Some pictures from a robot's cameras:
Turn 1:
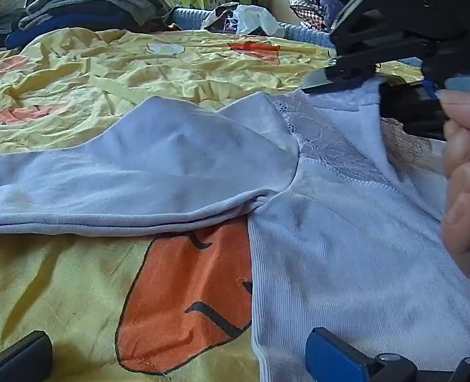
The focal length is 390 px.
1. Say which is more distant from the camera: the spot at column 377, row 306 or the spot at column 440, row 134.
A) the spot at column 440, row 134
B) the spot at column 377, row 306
A) the spot at column 440, row 134
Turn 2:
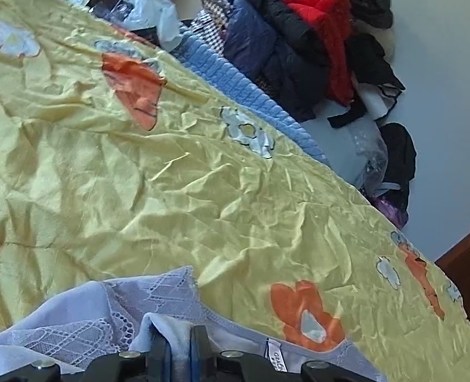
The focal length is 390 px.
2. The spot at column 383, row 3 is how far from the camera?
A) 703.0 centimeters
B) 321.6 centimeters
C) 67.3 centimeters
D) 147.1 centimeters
D) 147.1 centimeters
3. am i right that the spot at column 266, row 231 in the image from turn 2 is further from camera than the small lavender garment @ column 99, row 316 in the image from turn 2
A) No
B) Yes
B) Yes
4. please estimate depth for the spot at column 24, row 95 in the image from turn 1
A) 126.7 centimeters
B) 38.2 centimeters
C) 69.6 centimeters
B) 38.2 centimeters
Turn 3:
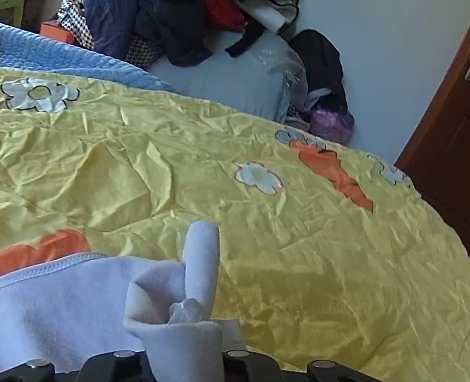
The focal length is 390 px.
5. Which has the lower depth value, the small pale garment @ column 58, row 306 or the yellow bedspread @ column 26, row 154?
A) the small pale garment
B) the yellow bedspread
A) the small pale garment
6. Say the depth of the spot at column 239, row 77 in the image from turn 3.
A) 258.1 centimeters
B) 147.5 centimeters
B) 147.5 centimeters
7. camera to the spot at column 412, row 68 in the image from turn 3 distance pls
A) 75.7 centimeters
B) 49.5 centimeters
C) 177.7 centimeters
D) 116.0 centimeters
C) 177.7 centimeters
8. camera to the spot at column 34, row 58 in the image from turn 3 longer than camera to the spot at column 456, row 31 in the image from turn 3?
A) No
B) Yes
A) No
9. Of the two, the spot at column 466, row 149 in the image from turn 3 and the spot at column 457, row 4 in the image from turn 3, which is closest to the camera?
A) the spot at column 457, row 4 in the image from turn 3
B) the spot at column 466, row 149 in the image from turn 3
A) the spot at column 457, row 4 in the image from turn 3
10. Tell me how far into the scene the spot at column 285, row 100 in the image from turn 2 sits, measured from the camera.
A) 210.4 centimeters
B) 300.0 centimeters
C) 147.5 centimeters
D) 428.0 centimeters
C) 147.5 centimeters
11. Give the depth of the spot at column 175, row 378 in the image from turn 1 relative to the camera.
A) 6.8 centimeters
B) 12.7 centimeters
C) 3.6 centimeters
B) 12.7 centimeters
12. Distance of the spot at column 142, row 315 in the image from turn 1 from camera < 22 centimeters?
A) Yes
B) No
A) Yes
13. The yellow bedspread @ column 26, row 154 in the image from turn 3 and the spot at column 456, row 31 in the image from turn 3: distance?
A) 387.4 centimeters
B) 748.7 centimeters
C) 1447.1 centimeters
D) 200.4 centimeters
D) 200.4 centimeters
